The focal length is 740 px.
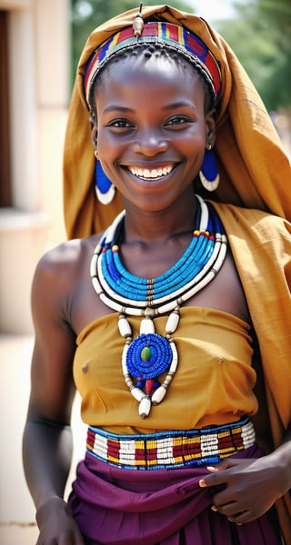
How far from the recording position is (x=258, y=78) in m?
31.2

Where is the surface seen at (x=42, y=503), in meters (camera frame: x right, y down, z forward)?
(-0.30, 0.67, 2.14)

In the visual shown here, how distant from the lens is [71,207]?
8.29ft

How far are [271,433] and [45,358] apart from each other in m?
0.74

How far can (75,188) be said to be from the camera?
2.52m

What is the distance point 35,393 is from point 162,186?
32.4 inches

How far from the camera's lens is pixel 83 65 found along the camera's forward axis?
7.48 feet

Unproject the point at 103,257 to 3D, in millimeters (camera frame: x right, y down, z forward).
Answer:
(-133, -47, 2316)

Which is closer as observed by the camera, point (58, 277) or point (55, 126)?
point (58, 277)

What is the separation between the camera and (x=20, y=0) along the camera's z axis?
22.3 ft

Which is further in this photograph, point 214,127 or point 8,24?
point 8,24

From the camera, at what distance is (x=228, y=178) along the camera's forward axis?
94.7 inches

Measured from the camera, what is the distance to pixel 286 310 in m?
2.05

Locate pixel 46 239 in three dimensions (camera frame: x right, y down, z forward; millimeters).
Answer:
(-1030, -346, 7676)

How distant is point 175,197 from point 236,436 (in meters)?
0.70

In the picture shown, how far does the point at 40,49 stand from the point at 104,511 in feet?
19.5

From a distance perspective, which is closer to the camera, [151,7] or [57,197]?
[151,7]

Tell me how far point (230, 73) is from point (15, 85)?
5374 mm

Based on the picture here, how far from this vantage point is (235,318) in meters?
2.07

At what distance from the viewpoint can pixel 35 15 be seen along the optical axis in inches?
277

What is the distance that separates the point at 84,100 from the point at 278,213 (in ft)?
2.35
